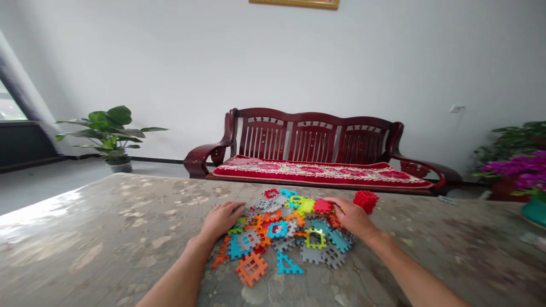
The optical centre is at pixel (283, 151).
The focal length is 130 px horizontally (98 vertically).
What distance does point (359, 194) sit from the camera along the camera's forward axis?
48.1cm

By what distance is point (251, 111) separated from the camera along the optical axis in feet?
4.327

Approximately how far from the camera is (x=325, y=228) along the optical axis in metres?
0.380

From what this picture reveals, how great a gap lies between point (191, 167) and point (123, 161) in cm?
136.1

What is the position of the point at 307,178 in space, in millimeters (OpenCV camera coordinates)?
(164, 249, 926)

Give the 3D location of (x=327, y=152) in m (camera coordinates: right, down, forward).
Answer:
(0.450, 0.016, 1.381)

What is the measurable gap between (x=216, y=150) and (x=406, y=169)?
1665mm

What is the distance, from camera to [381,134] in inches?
55.22

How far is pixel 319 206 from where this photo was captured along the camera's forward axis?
0.389 meters

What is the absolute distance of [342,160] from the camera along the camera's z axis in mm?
1396

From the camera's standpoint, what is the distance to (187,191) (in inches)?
20.51

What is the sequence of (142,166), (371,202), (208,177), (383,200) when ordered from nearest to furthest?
(371,202), (383,200), (208,177), (142,166)

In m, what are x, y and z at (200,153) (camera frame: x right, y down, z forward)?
(-0.551, 0.012, 0.890)

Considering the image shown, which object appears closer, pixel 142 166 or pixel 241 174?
pixel 241 174

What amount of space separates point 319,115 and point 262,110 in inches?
22.33

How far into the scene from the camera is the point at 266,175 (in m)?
0.903

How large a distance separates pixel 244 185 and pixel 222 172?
0.410m

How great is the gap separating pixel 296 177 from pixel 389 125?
1253 millimetres

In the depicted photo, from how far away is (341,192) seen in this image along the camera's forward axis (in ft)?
1.947

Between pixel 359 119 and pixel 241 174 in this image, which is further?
pixel 359 119

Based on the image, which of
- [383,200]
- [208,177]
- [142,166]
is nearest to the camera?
[383,200]

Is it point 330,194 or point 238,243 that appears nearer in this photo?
point 238,243

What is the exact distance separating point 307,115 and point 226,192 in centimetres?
115.2
